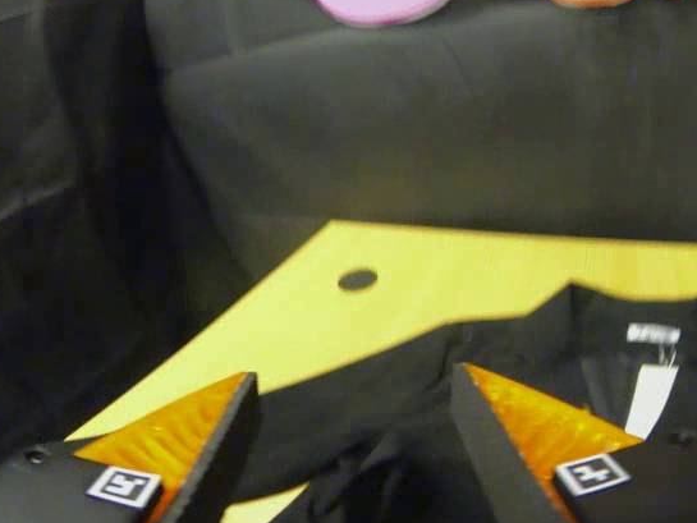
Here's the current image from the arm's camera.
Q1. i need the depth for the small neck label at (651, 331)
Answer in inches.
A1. 13.2 in.

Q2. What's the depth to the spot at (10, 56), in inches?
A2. 21.3 in.

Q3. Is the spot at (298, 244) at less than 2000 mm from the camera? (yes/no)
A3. Yes.

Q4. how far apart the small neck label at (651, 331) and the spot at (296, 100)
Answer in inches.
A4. 25.5 in.

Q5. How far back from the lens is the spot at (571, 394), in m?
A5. 0.317 m.

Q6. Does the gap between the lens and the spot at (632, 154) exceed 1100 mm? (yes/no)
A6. No.

